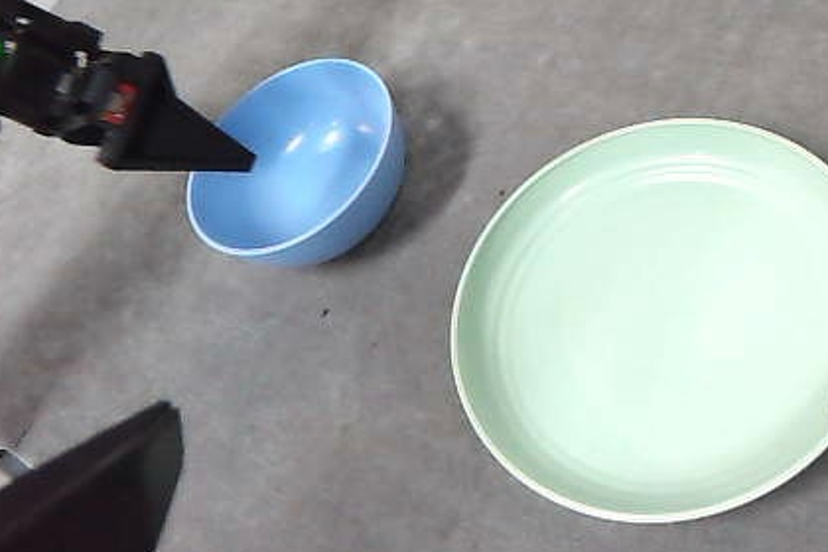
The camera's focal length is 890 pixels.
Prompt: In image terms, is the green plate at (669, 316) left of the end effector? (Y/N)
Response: N

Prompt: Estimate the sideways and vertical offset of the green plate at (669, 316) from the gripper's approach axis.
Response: Right: 0.08 meters, then down: 0.12 meters

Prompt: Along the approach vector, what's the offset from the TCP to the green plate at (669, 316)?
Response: Approx. 0.27 meters

